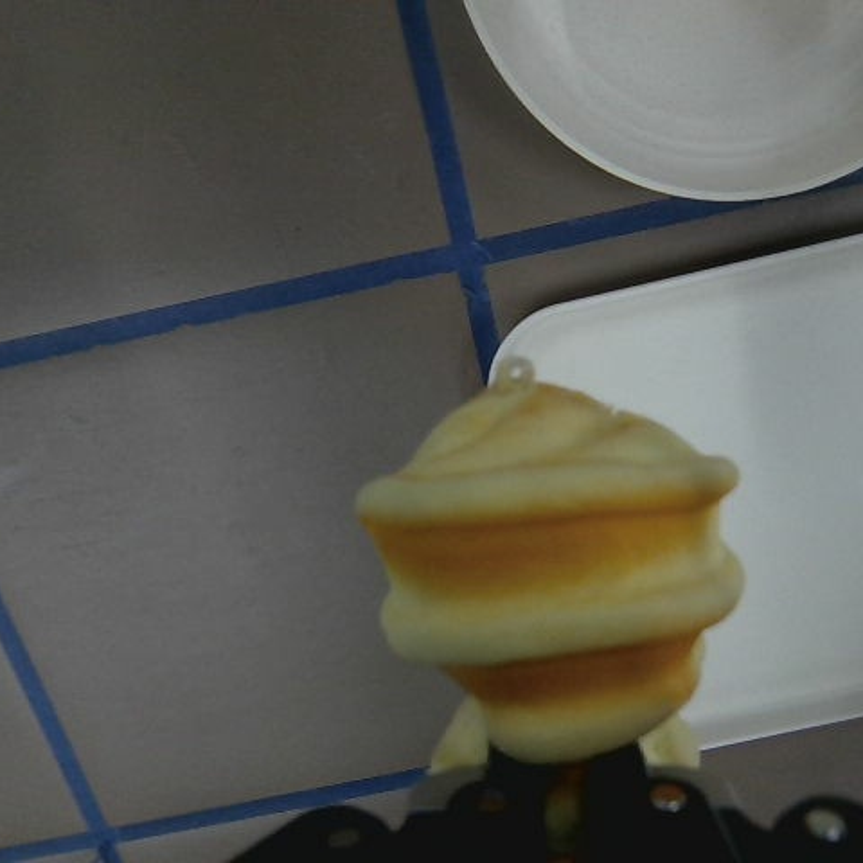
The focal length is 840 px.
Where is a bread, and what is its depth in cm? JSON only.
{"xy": [563, 570], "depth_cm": 11.4}
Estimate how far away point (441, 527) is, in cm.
11.6
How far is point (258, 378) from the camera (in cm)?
33.8
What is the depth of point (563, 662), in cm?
11.6
